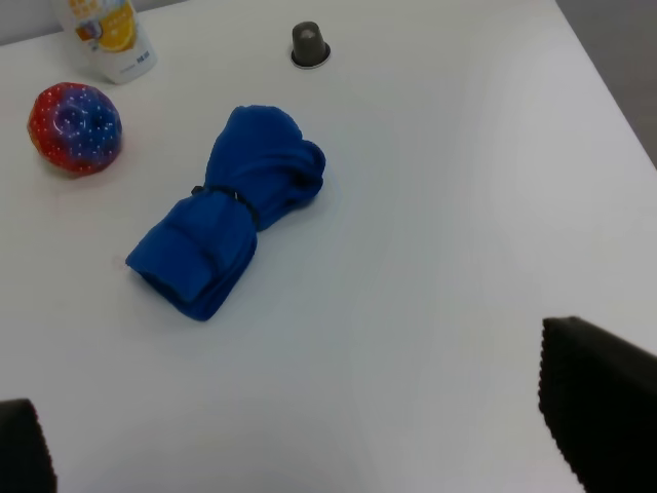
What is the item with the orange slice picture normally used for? It is normally used to hold a drink or other product.
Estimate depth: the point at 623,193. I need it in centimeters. 42.4
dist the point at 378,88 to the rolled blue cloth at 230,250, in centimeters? 20.7
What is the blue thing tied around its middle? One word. Cloth
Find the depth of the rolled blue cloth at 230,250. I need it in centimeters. 38.1
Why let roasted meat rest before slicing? To keep it juicy
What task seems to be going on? Picking up objects from a table
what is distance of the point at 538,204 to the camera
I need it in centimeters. 42.7
